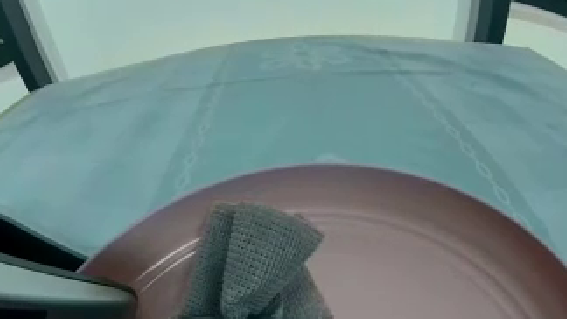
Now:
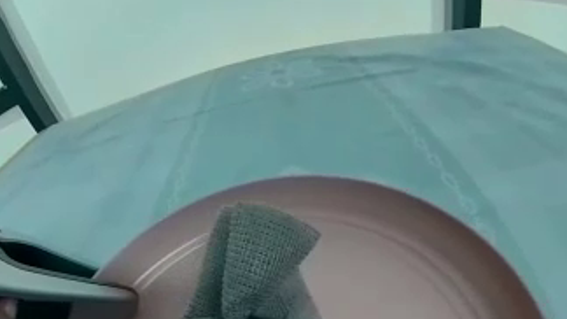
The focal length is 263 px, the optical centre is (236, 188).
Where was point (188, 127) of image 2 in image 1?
[200, 98]
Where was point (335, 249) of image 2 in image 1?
[390, 262]
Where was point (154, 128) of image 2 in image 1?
[161, 97]
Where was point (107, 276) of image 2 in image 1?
[97, 269]
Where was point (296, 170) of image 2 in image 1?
[333, 161]
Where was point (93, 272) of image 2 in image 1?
[79, 262]
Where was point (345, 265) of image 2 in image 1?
[403, 282]
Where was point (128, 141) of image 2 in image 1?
[130, 107]
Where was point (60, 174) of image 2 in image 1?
[49, 137]
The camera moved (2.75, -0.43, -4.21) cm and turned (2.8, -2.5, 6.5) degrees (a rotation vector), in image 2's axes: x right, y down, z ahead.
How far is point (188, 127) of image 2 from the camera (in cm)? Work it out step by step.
In image 1: (200, 98)
Lens distortion: small
Without the rotation = (200, 98) rotated by (-2.8, 2.5, -6.5) degrees = (203, 116)
Shift in x = 203 - 188 = 15 px
Pixels from centre = 203 - 236 = -33 px
Depth = (focal length · move right - pixels from centre · move ahead) / shift = (263 · 2.75 - (-33) · (-4.21)) / 15 = (723.25 - 138.93) / 15 = 584.32 / 15 = 39.0 cm
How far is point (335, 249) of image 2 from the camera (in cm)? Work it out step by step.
In image 1: (390, 262)
Lens distortion: too large to triangulate
Depth ≈ 16.2 cm
